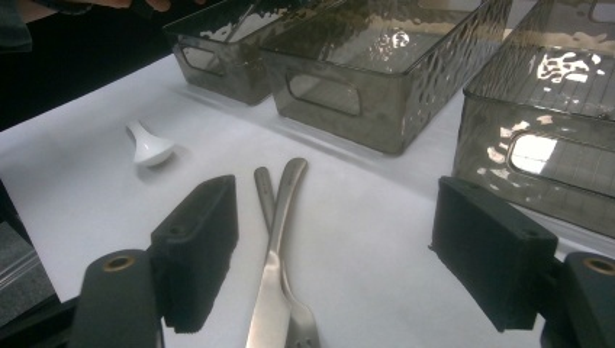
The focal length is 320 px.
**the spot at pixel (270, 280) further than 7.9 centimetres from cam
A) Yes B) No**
A

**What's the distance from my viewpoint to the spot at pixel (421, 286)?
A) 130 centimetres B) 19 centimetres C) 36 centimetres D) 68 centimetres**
B

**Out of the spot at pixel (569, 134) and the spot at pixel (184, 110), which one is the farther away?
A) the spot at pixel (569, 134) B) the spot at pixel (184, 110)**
B

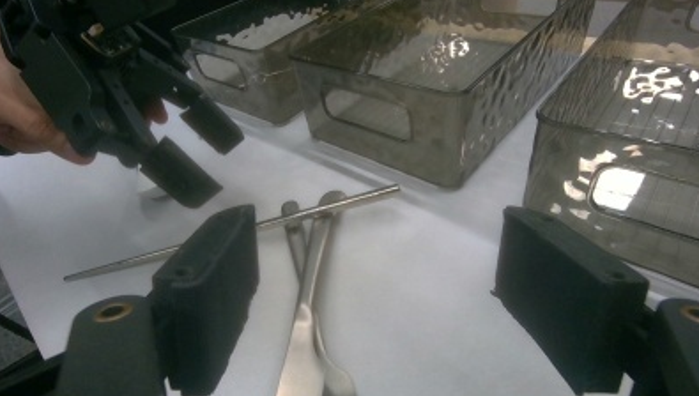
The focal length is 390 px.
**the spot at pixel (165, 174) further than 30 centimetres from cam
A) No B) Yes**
A

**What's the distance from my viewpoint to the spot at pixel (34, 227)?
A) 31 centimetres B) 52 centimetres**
A

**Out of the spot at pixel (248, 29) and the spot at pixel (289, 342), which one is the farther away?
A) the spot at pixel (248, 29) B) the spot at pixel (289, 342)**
A

